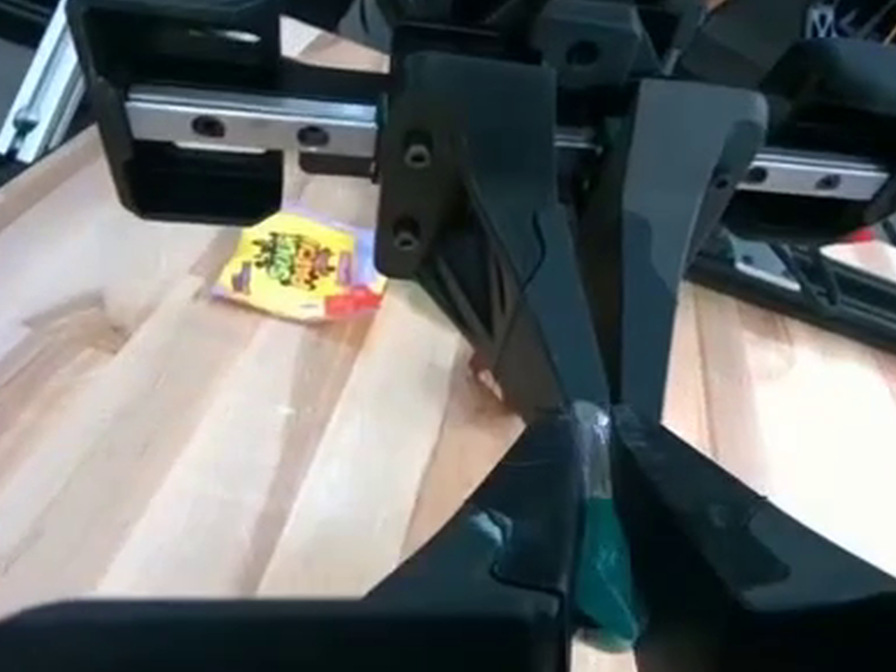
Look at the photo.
How wide is the yellow candy packet where the fingers would close on it? [cm] Roughly is fine.
Answer: 7
